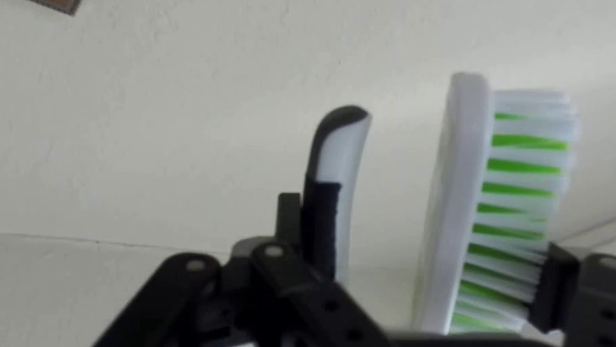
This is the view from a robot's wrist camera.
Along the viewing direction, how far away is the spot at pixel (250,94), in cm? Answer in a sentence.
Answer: Relative to the camera, the spot at pixel (250,94) sits at a depth of 50.5 centimetres.
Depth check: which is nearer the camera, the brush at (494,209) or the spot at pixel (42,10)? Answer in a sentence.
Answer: When the brush at (494,209) and the spot at pixel (42,10) are compared by distance to the camera, the closer is the brush at (494,209).
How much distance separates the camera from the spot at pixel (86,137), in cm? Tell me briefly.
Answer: The depth of the spot at pixel (86,137) is 50.3 centimetres.
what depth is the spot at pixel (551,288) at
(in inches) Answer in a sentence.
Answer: Along the camera's viewing axis, the spot at pixel (551,288) is 4.0 inches out.
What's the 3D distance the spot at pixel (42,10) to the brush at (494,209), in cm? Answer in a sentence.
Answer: The distance from the spot at pixel (42,10) to the brush at (494,209) is 36.3 centimetres.
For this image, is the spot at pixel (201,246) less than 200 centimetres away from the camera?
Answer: yes
